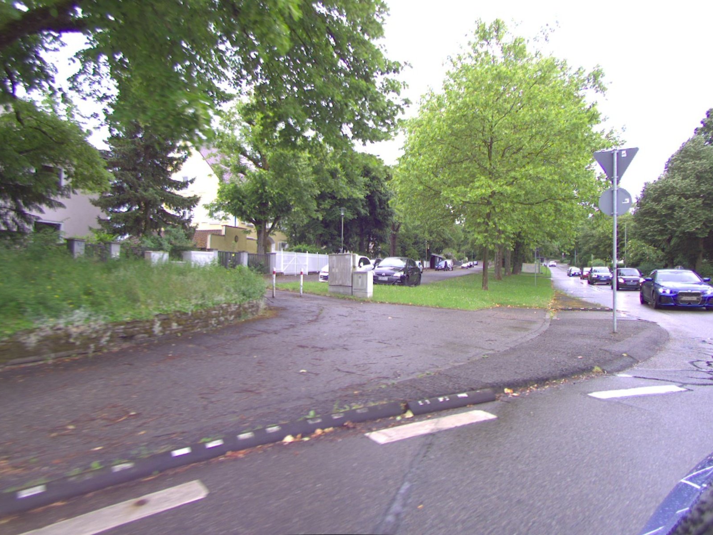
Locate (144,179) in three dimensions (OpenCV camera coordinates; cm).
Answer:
(-1053, -422, 2148)

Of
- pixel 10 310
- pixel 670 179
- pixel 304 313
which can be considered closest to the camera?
pixel 10 310

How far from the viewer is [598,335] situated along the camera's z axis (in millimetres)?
8960

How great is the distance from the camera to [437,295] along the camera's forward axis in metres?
16.2

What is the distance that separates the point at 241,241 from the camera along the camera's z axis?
113ft

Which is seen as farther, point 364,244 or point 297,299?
point 364,244

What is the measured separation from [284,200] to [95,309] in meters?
26.1

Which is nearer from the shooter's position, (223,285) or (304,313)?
(223,285)

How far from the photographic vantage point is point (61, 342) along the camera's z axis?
18.5 ft

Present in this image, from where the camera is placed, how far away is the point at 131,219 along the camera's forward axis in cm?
2042

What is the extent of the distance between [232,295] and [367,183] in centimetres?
3809

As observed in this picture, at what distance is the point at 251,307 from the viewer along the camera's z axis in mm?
9607

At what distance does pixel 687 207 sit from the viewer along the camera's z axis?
138ft

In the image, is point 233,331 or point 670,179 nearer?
point 233,331

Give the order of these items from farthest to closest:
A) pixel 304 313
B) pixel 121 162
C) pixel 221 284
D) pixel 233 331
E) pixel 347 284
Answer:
pixel 121 162
pixel 347 284
pixel 304 313
pixel 221 284
pixel 233 331

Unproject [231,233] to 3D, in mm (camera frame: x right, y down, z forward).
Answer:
(-9524, -2441, 33120)

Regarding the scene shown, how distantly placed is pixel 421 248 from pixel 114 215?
6191 cm

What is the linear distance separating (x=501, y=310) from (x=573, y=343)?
20.2ft

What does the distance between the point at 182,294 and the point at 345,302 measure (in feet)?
21.7

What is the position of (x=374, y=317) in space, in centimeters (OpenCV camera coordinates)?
(42, 115, 1060)

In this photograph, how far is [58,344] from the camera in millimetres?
5584

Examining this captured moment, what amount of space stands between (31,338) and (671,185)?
169ft

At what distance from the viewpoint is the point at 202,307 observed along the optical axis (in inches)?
305
